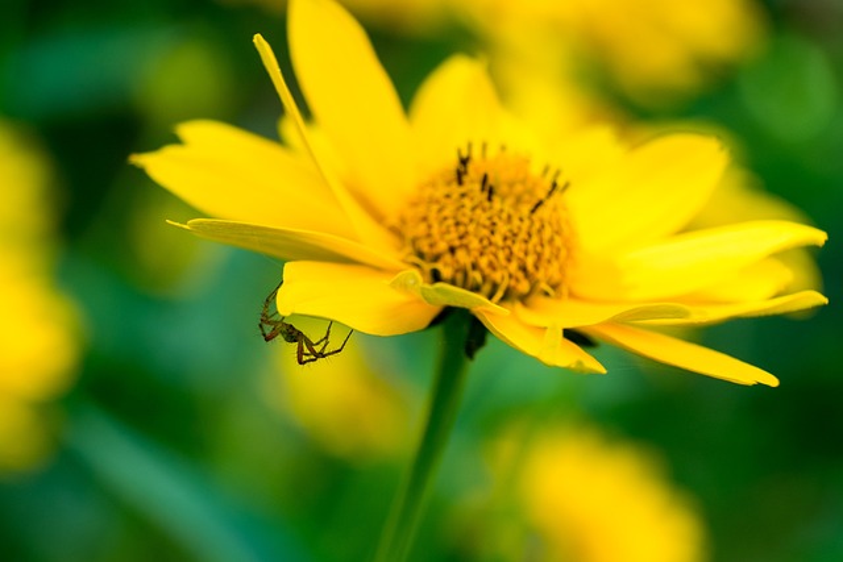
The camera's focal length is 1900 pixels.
### Using depth, how far is the yellow petal at (690, 261) from the spider at (295, 334)? A rough figure will do.
~36 millimeters

### depth from camera for the flower center at (490, 228)
A rough figure will do.
~174 millimeters

### Where along the depth axis is the spider, counting from the camera? A rough figure will do.
~172 millimeters

### From the camera, how far is the yellow petal at (690, 261)? A rough figure will do.
~172 millimeters

### What's the camera's distance to point (287, 169)? A rough figure will do.
~171 millimeters

### Tell me the distance from the viewpoint to point (519, 211). A rough figure will do.
~177 millimeters

### For this image, is the camera closer to point (196, 399) or not, when compared with point (106, 449)?
no

